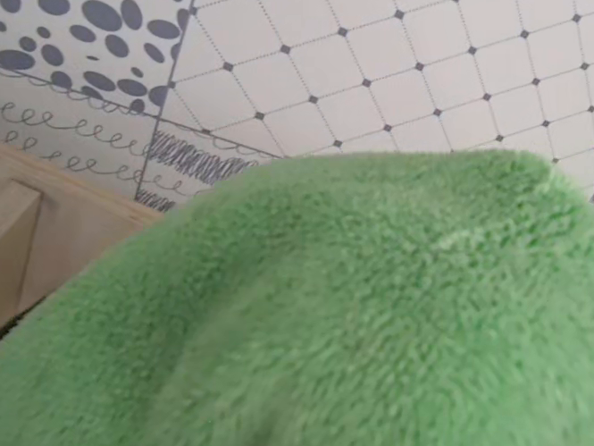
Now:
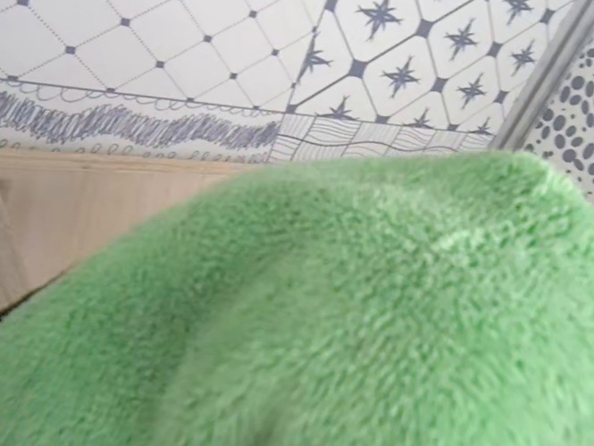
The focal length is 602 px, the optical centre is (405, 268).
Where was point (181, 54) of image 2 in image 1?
hidden
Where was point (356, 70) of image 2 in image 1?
out of view
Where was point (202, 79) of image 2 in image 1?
hidden
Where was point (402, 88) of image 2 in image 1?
out of view
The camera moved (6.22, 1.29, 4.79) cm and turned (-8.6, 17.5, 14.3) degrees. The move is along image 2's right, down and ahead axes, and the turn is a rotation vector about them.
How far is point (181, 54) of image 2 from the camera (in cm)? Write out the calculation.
In image 1: hidden, so can't triangulate
Depth by eye ≈ 51.2 cm
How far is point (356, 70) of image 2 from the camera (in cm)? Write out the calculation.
In image 1: out of view, so can't triangulate
Depth by eye ≈ 64.4 cm
